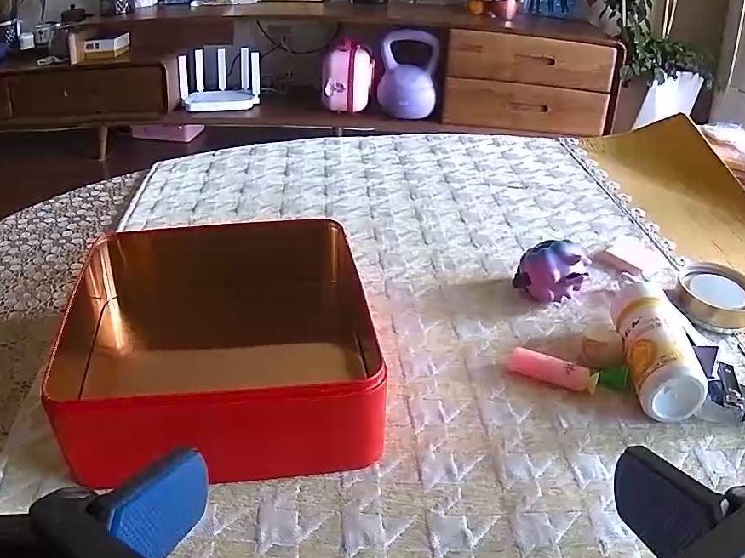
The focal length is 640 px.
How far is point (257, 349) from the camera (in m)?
0.423
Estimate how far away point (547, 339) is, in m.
0.458
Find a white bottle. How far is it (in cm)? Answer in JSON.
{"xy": [662, 364], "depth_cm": 37.4}
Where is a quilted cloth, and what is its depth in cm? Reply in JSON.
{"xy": [487, 518], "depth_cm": 32.1}
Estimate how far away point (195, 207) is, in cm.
59.6
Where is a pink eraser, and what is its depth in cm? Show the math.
Location: (544, 368)
Edge pixels: (510, 357), (596, 385)
Span in the image = √((596 − 510)² + (385 − 357)²) = 90 px
True span ≈ 6.0 cm
Depth = focal length × true span / span in the image = 640 × 6.0 / 90 = 42.7 cm
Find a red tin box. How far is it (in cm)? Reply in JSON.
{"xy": [227, 341], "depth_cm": 42.7}
